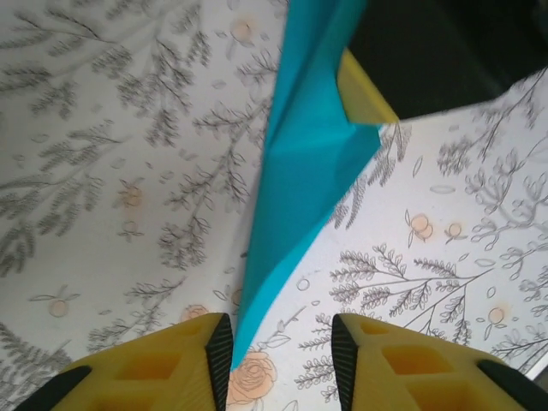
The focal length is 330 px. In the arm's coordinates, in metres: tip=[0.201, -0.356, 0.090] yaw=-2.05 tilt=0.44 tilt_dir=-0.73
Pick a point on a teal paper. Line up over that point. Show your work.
Teal paper: at (317, 153)
Where the gripper would land: (266, 276)
Offset right in the image ≈ 0.026 m
Offset up in the image ≈ 0.058 m
Image right, in the arm's axes = (cos(yaw), sin(yaw)) = (cos(-2.05), sin(-2.05)) = (-0.461, -0.887)
Image up, in the arm's axes = (-sin(yaw), cos(yaw)) = (0.887, -0.461)
Move = offset right * image right + offset up * image up = 0.026 * (-0.461, -0.887) + 0.058 * (0.887, -0.461) = (0.039, -0.050) m
Target = tip + move = (0.201, -0.356) + (0.039, -0.050) = (0.240, -0.406) m
Length of the move = sqrt(0.039^2 + (-0.050)^2) = 0.063 m
Lined up before the move (within 0.02 m)? 0.063 >= 0.02, so no
